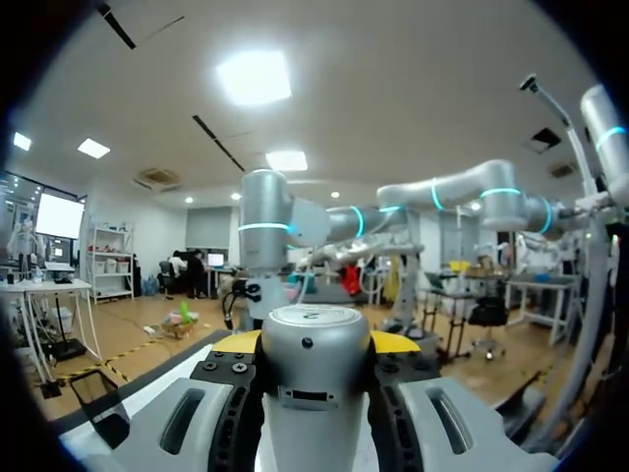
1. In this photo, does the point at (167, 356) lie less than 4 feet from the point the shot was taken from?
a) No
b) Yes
a
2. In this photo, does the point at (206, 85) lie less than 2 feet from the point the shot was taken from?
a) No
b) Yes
a
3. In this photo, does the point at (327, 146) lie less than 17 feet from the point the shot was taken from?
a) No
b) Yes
b
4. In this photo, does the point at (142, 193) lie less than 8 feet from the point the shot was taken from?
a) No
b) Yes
a
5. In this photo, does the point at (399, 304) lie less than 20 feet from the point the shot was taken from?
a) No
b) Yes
b
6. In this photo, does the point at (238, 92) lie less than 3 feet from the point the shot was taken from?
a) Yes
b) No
b
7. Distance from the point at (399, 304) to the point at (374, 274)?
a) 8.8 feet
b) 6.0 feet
a
